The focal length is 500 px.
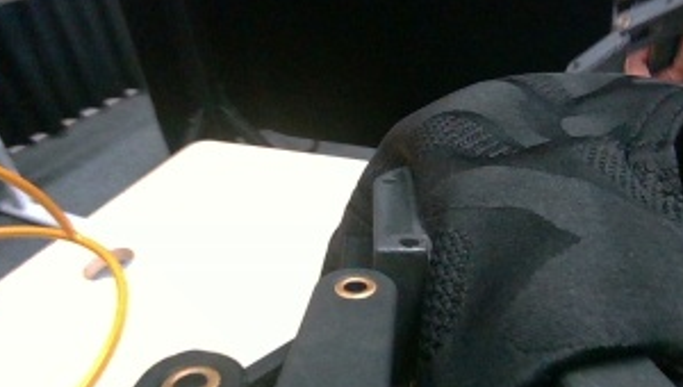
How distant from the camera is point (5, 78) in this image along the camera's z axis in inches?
83.36

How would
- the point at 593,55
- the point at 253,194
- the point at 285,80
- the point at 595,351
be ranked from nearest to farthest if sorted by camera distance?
the point at 595,351, the point at 593,55, the point at 253,194, the point at 285,80

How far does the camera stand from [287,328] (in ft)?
1.327

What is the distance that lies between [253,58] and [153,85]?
356 mm

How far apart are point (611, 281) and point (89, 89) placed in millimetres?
2733

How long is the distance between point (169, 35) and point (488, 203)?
1.555m

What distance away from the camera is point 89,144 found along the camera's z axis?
2.248 metres

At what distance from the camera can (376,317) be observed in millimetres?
67

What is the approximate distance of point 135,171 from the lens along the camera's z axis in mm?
1991

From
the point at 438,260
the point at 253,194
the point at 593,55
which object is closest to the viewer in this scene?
the point at 438,260

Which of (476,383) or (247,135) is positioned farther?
(247,135)

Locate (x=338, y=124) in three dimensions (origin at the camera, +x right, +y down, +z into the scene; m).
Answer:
(-0.007, -0.196, 1.404)

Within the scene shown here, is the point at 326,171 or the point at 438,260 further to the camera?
the point at 326,171

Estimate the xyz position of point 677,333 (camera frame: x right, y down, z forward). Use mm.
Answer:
(43, 18, 60)

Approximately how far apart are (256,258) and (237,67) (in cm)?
110.2

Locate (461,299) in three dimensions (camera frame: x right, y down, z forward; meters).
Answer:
(0.018, 0.016, 0.075)

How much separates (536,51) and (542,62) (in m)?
0.028

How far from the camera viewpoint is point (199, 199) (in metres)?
0.588

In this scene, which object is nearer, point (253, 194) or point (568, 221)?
point (568, 221)

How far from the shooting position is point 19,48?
83.78 inches

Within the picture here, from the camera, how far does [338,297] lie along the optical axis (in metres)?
0.072

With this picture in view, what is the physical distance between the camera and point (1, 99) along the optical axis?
83.51 inches

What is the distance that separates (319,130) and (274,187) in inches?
35.10
